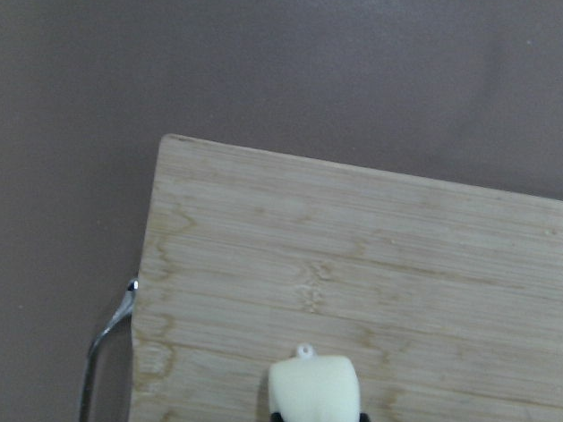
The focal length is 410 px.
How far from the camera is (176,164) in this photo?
0.562 feet

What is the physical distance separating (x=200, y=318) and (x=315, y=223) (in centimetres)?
6.1

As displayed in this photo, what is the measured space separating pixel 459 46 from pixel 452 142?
4.4cm

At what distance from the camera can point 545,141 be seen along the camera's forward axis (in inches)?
7.56

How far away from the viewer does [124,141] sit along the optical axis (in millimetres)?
189

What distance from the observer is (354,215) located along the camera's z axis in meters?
0.172

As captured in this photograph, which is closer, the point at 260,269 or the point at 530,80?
the point at 260,269

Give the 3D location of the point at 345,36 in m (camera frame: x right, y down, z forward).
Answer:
(0.029, -0.080, 0.190)

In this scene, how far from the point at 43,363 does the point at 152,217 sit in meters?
0.089

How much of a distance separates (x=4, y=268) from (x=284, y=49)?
0.534 ft

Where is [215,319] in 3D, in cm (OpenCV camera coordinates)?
(-2.7, 4.5, 17.1)

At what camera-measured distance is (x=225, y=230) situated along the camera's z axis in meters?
0.171

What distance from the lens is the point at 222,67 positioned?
7.45 inches

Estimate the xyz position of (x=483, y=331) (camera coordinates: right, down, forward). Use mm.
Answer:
(84, 50, 172)

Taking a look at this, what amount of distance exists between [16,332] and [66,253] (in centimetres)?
4.3

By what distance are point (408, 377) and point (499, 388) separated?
0.038m

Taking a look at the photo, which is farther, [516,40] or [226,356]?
[516,40]

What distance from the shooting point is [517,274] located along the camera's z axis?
17.2 cm

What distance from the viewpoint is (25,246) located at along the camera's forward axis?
0.621 feet

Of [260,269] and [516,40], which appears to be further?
[516,40]

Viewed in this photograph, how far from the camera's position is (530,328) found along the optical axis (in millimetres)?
172
